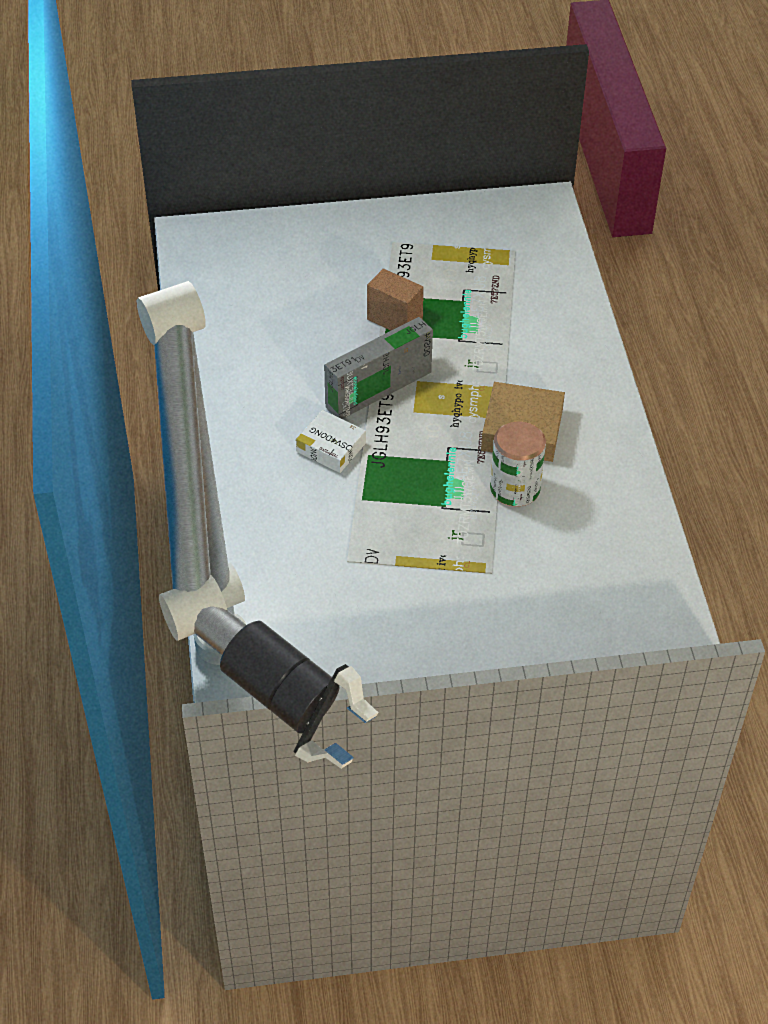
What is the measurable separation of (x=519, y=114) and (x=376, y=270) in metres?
0.360

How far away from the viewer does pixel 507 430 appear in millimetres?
2431

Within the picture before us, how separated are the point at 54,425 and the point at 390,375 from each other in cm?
84.2

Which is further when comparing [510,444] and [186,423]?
[510,444]

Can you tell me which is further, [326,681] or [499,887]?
[499,887]

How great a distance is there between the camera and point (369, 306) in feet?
8.877

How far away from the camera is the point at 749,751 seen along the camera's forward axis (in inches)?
118.21

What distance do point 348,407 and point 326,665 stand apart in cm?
45.9

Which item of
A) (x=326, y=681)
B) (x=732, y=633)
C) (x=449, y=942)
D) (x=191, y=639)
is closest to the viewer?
(x=326, y=681)

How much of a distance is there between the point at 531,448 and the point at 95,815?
1056 millimetres

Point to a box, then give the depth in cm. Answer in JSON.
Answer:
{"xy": [393, 300], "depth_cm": 266.2}

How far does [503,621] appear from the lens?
2355 millimetres

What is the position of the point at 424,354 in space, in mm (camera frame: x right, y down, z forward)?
(62, -241, 2614)

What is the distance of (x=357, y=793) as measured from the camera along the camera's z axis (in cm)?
230.2

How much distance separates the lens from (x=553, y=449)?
2518mm

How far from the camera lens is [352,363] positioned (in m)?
2.538

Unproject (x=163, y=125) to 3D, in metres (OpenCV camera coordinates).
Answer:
(-0.358, -0.627, 2.770)

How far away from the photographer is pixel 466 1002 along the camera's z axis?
270.3cm
